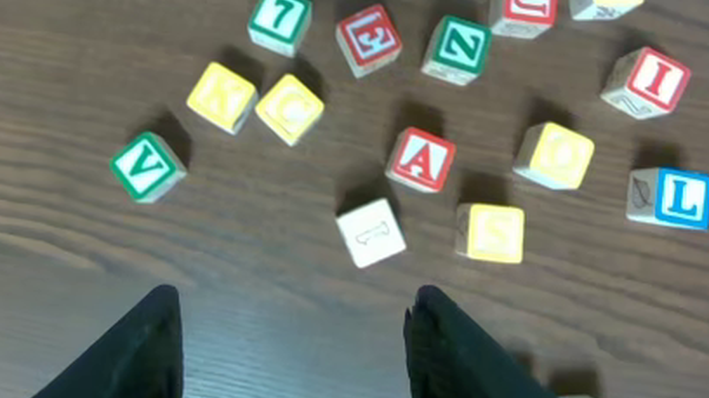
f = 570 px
Q: Is the block near [555, 153] at a distance of less than 10 centimetres from the tips of the gripper fingers?
A: No.
Q: Along the approach direction, how far must the gripper still advance to reach the yellow cube near [289, 110] in cm? No need to be exact.
A: 23 centimetres.
Q: Is the gripper lined up with the yellow cube near [289, 110] to within 4 centimetres?
A: No.
